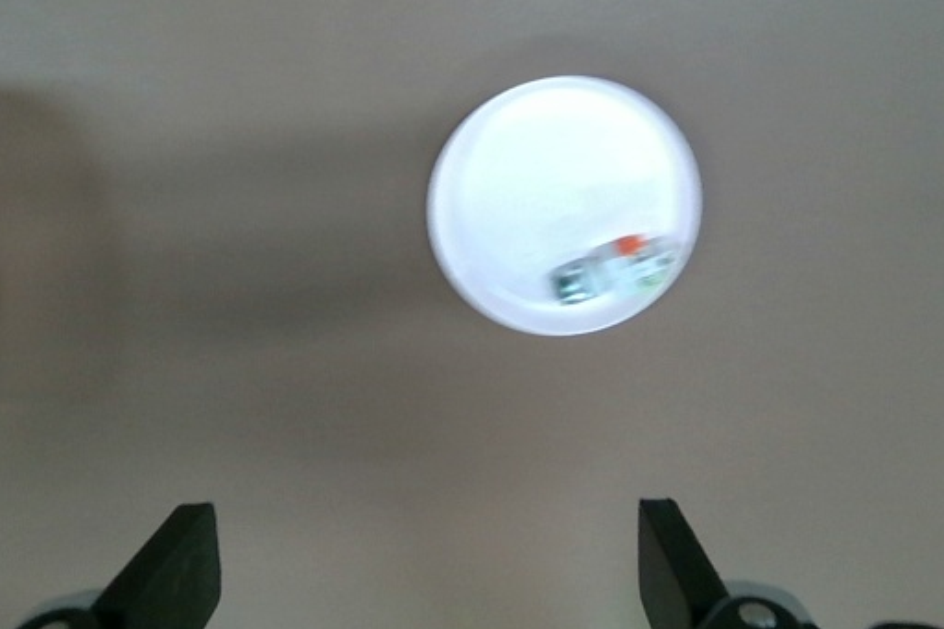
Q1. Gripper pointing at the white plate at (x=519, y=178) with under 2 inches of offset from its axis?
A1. no

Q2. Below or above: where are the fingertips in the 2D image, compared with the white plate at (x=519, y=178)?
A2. below

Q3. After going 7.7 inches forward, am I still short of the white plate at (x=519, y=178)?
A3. yes

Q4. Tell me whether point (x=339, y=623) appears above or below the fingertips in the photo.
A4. below

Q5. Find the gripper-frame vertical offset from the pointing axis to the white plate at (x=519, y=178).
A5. up: 2.9 inches

